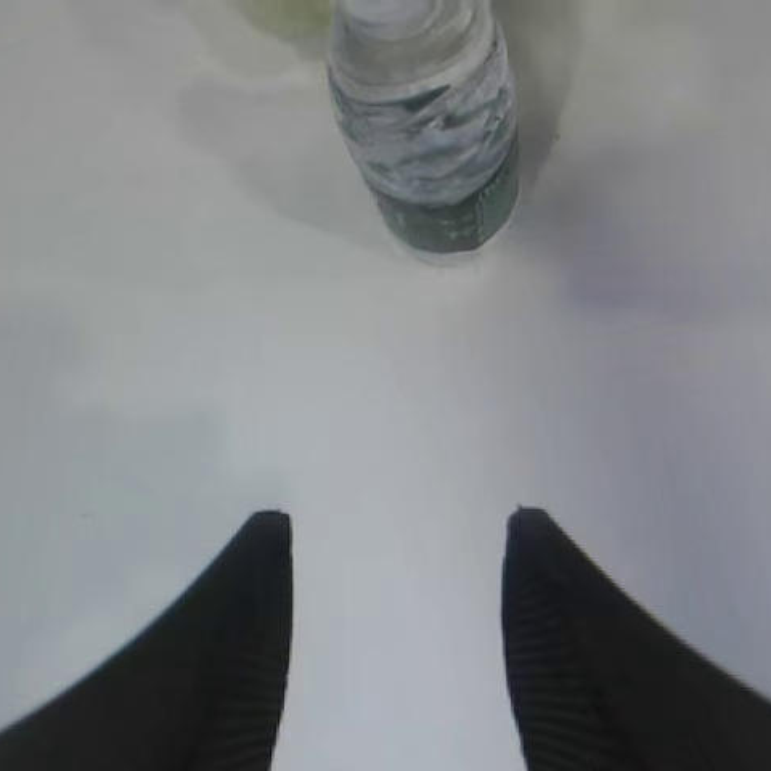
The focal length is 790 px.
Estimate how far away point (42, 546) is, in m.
0.360
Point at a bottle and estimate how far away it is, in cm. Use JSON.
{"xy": [418, 68], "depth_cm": 21.3}
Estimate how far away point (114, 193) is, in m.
0.388
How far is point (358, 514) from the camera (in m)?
0.336
